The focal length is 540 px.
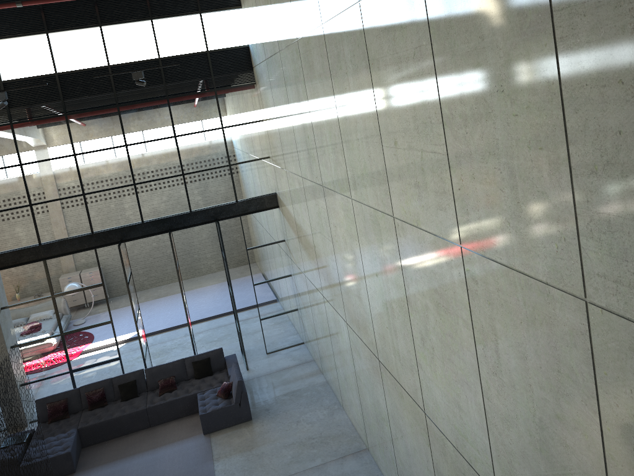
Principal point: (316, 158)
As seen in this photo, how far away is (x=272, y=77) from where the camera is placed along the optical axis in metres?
10.7

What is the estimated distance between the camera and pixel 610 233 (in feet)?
9.37

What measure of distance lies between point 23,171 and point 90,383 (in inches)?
185

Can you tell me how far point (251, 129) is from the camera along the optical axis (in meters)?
12.8

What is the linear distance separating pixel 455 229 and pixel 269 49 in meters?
6.87

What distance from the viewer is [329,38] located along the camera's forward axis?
6.75 m

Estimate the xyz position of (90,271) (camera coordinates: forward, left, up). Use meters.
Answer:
(12.07, 5.04, -2.50)

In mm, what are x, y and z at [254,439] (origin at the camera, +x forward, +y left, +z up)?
(9967, 1142, -5142)

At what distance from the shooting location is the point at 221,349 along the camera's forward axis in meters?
12.0

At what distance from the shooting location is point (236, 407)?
10.5 m

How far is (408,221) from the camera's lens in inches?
215

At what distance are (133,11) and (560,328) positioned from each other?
36.2 ft

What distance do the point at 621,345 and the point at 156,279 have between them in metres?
19.1

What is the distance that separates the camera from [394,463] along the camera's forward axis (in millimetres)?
7744

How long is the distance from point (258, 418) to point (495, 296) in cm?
802

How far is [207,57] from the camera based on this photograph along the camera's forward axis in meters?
12.4

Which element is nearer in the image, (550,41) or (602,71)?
(602,71)

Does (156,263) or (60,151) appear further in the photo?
(156,263)

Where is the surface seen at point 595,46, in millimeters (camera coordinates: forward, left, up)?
(2700, -1386, 558)

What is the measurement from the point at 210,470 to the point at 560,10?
30.9ft

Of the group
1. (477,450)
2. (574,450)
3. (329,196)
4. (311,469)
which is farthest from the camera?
(311,469)

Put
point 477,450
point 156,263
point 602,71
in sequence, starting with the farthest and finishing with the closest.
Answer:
point 156,263, point 477,450, point 602,71
